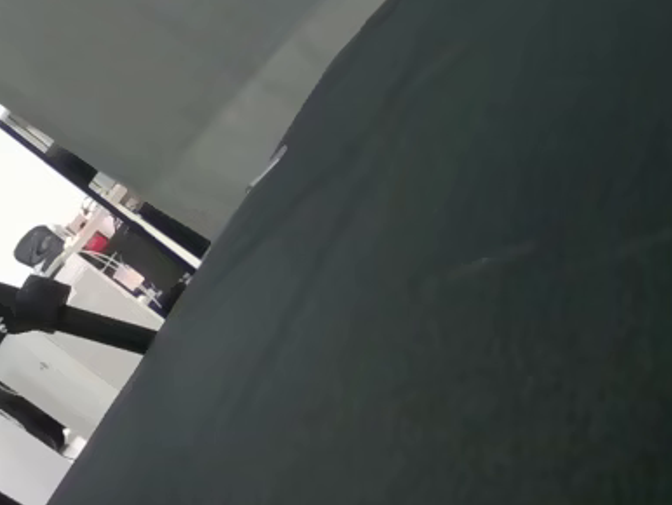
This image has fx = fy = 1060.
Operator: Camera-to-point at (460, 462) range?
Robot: About 204 millimeters
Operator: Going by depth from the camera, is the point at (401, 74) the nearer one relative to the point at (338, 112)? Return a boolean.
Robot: True
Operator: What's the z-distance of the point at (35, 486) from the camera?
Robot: About 2881 millimeters
